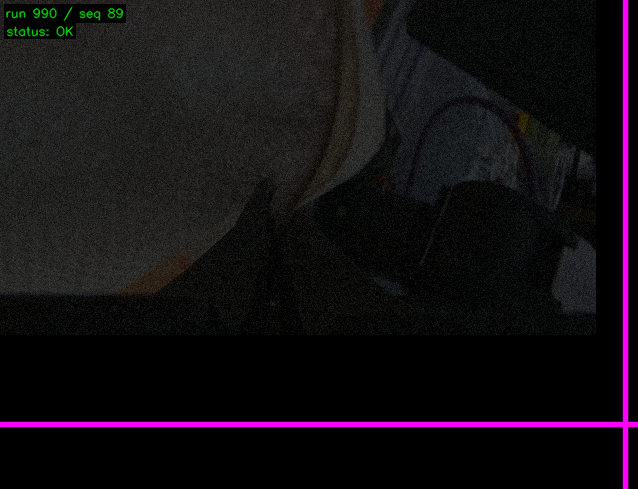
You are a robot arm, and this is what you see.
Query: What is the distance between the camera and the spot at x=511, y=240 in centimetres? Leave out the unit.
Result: 33.6
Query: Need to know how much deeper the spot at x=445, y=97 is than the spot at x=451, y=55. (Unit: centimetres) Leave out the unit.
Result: 43.9
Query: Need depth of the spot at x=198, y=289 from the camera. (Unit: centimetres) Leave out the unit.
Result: 7.8
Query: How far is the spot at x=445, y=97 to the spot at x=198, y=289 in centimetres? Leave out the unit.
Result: 54.0
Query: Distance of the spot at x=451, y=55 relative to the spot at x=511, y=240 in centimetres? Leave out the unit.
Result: 22.4
